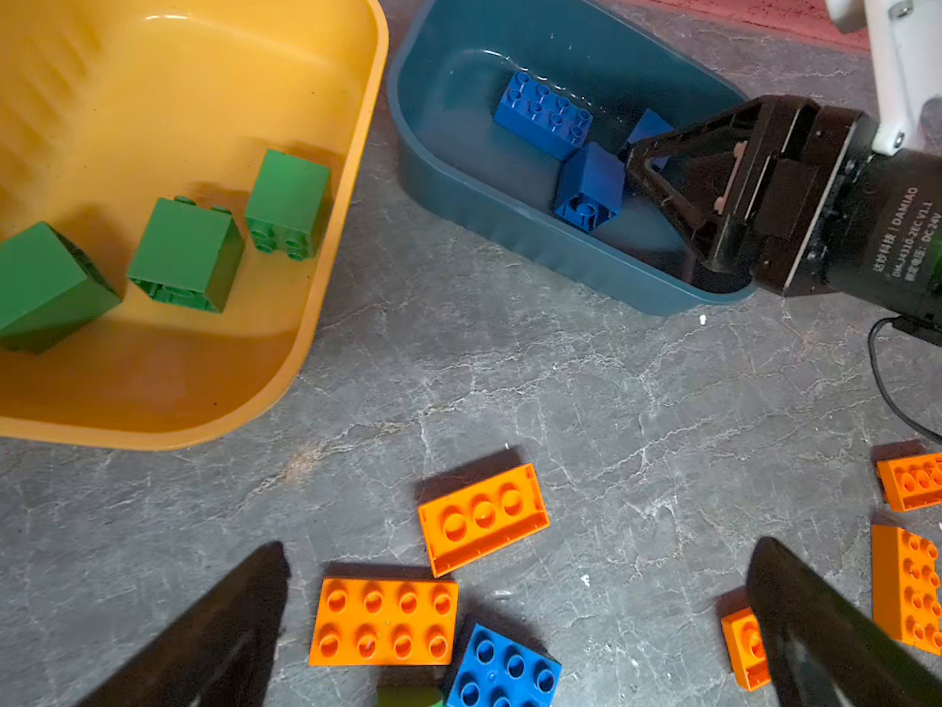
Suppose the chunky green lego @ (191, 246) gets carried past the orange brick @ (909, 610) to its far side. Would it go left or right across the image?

Right.

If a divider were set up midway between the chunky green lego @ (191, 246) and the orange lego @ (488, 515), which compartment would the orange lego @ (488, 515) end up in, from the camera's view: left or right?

Right.

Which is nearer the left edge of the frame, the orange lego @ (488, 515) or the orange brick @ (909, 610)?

The orange lego.

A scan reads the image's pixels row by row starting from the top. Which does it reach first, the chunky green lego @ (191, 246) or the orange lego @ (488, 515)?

The chunky green lego.

